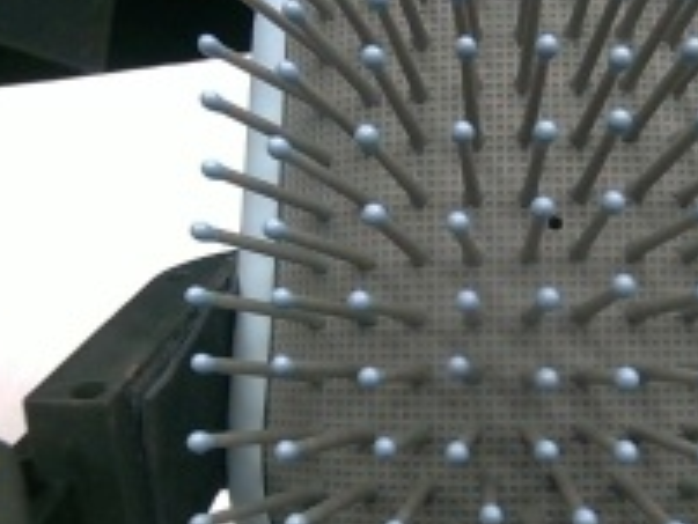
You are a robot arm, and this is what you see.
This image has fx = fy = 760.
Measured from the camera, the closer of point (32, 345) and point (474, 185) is point (474, 185).
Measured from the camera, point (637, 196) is 80 mm away.
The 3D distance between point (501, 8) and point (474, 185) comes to 22 mm.
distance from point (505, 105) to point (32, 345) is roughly 246 mm
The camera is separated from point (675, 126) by 82 mm.
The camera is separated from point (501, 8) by 87 mm.
